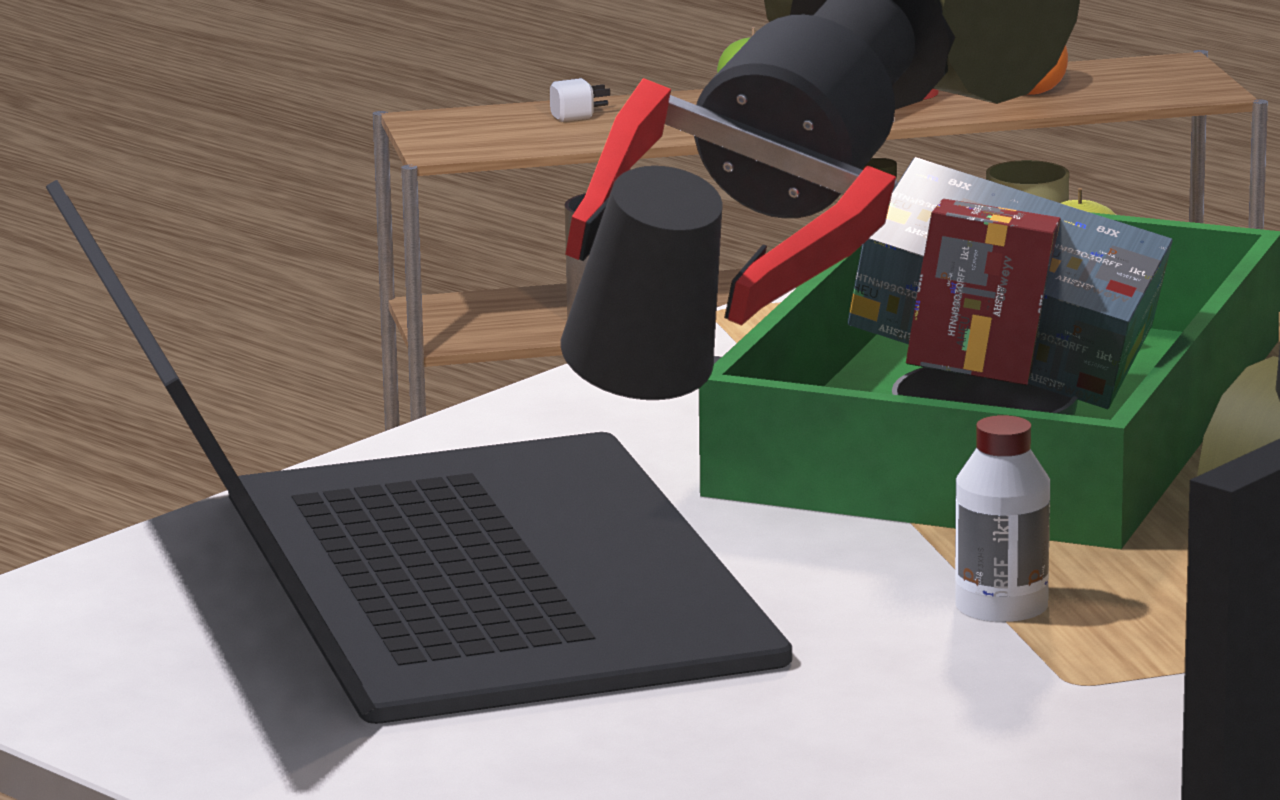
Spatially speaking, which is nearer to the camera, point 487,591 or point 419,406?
point 487,591

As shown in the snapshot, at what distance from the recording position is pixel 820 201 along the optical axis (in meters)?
2.102

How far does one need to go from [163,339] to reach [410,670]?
339.3 centimetres

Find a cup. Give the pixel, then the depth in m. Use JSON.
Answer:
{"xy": [649, 288], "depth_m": 1.969}

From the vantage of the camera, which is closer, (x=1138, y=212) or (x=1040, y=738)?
(x=1040, y=738)

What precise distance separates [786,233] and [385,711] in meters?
3.789

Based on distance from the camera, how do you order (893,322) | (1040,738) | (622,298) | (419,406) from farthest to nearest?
(419,406) → (893,322) → (1040,738) → (622,298)

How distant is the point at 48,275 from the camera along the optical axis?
237.57 inches

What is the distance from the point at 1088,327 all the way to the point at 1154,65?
1.265 m

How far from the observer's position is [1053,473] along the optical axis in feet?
8.558

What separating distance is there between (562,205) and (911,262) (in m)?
3.600

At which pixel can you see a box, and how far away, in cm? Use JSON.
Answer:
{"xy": [982, 290], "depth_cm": 266.1}

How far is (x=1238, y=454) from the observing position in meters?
2.439

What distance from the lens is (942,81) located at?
2205 millimetres

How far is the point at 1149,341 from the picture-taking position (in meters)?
2.935

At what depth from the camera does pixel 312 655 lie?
8.156 feet

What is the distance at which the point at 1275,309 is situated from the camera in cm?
292.1

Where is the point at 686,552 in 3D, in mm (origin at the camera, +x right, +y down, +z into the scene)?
(27, 87, 2586)

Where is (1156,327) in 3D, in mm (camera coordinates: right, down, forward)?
(338, -47, 2957)
